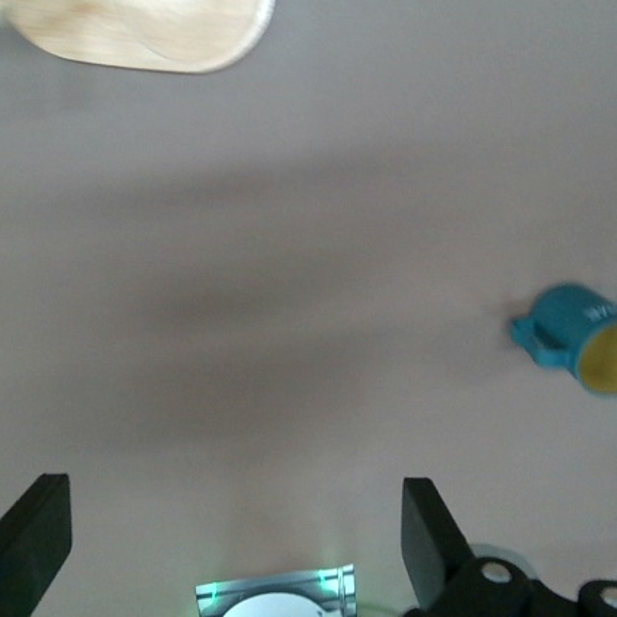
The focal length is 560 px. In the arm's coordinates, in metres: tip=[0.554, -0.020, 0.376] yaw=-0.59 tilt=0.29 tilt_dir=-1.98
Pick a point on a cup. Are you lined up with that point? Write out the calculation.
Cup: pixel (575, 330)
Spot straight below the gripper: (239, 192)
Error right in the picture ≈ 0.300 m
Error up in the picture ≈ -0.121 m
Picture right, in the arm's axes = (cos(yaw), sin(yaw)) = (cos(-0.59), sin(-0.59)) = (0.831, -0.556)
Picture up, in the arm's axes = (-sin(yaw), cos(yaw)) = (0.556, 0.831)
Move = error right · picture right + error up · picture up = 0.300 · (0.831, -0.556) + (-0.121) · (0.556, 0.831) = (0.182, -0.267) m
New position = tip + move = (0.554, -0.020) + (0.182, -0.267) = (0.736, -0.287) m
Length of the move = √(0.182² + (-0.267)²) = 0.323 m
Lined up (within 0.02 m)? 0.323 ≥ 0.02, so no
